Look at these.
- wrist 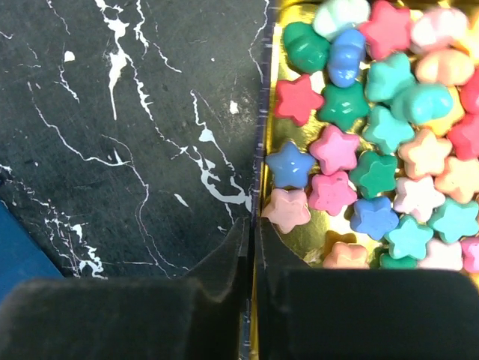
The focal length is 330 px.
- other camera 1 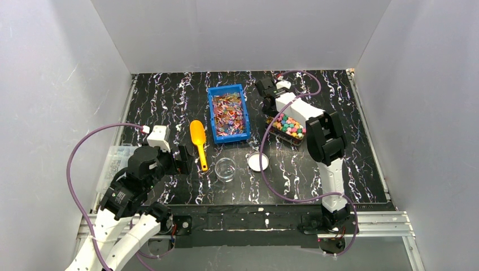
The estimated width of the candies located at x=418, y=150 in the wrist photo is two centimetres.
